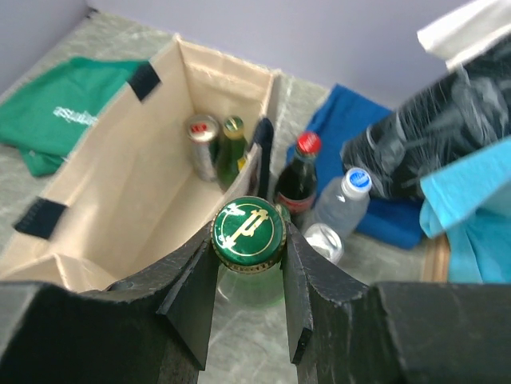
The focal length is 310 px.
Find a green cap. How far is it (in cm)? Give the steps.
Location: (249, 228)
Endpoints: (248, 196), (248, 273)
Span in pixels = 273 - 196 = 77 px
Actual span: about 3.0 cm
Depth = focal length * actual span / span in pixels = 310 * 3.0 / 77 = 12.1 cm
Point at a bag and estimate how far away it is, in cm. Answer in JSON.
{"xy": [128, 200], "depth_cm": 44.4}
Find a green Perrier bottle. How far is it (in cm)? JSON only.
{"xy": [229, 160], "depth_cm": 47.5}
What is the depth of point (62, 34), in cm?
78.5
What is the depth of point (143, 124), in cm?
40.1
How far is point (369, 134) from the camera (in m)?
0.41
